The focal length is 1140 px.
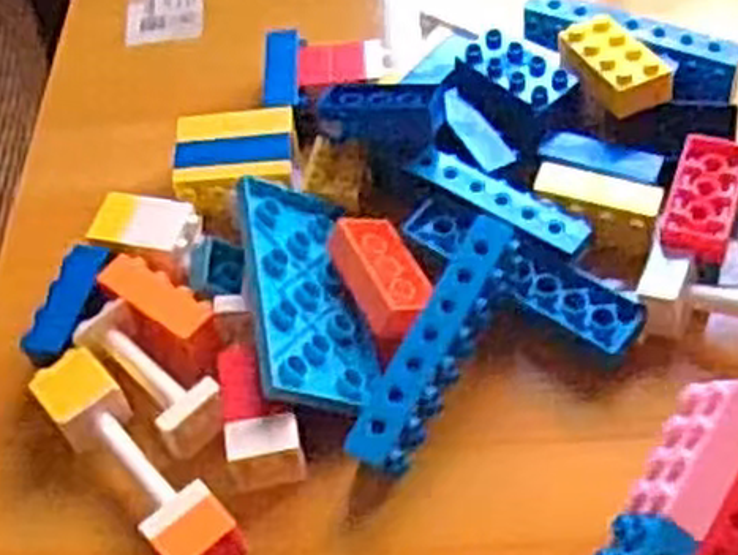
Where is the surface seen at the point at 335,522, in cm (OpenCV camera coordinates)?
(-1.5, 11.1, 52.5)

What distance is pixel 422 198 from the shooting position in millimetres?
598

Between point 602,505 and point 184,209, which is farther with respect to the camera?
point 184,209

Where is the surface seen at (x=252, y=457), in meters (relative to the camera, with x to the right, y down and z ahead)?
(-0.052, 0.081, 0.518)

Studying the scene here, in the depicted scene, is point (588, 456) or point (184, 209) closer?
point (588, 456)

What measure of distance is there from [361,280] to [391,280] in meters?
0.015

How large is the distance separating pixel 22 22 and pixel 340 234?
2.081 ft

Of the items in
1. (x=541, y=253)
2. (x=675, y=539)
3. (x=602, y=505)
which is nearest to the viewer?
(x=675, y=539)

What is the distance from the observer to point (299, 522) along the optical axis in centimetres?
52.6

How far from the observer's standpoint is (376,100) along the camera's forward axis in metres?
0.613

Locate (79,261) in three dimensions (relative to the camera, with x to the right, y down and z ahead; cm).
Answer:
(-14.7, -0.8, 58.8)

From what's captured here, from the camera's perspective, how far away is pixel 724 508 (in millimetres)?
447

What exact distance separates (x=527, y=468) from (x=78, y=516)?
0.685 feet

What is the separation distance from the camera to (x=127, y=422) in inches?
21.59

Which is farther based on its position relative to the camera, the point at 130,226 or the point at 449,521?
the point at 130,226

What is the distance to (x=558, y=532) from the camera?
1.674ft

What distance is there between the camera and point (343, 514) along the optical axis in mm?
527

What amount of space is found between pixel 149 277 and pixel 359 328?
110 mm

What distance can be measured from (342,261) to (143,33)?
253 millimetres

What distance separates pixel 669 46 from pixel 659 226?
129 millimetres

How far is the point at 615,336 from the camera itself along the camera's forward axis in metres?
0.543

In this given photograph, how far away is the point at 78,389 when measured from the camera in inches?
21.52

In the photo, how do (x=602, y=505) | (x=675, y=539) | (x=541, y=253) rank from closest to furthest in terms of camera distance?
1. (x=675, y=539)
2. (x=602, y=505)
3. (x=541, y=253)
